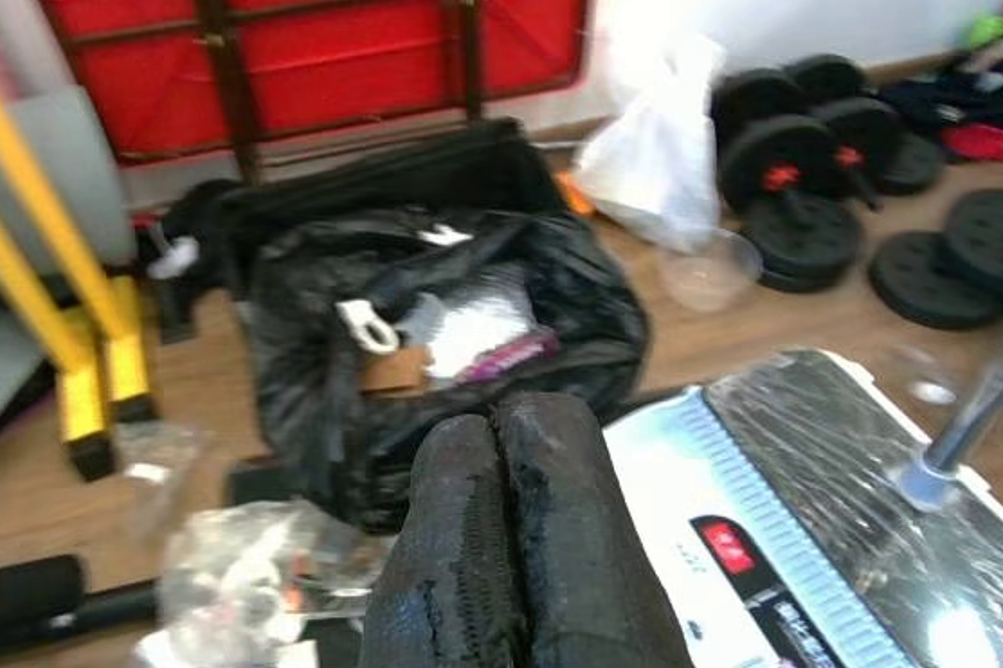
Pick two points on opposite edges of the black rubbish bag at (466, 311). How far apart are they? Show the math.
Actual size ≈ 48.0 cm
Opposite edges: (262, 424), (595, 240)
Apparent size = √((595 - 262)² + (424 - 240)²) = 380 px
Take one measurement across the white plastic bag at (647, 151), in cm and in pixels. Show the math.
Actual size ≈ 30.2 cm
Opposite edges: (645, 239), (650, 62)
Apparent size = √((650 - 645)² + (239 - 62)²) = 177 px
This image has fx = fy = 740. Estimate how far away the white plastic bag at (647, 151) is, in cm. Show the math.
Distance = focal length × actual size / apparent size = 740 × 30.2 / 177 = 126.3 cm
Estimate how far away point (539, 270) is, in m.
1.029
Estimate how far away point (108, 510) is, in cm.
101.2
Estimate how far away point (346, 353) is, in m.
0.879
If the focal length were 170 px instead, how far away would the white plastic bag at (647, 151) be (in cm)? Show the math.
Distance = focal length × actual size / apparent size = 170 × 30.2 / 177 = 29.0 cm
